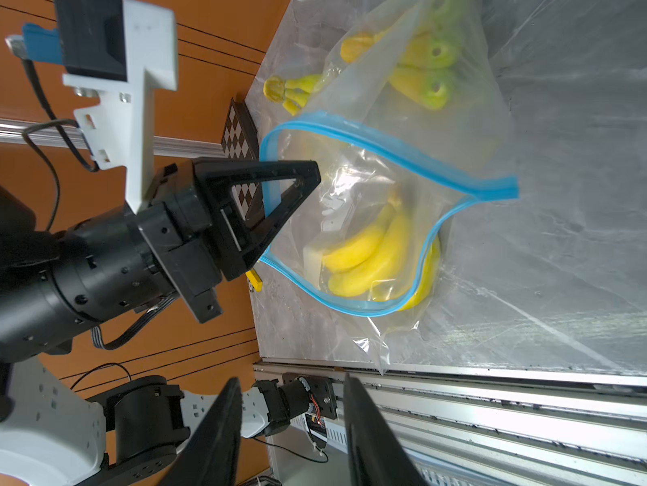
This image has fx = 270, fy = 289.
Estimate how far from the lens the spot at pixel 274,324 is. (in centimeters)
73.4
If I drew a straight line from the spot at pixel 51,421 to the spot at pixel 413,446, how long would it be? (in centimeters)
43.3
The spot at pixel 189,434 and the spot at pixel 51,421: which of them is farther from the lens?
spot at pixel 189,434
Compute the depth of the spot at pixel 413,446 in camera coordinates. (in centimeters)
41.6
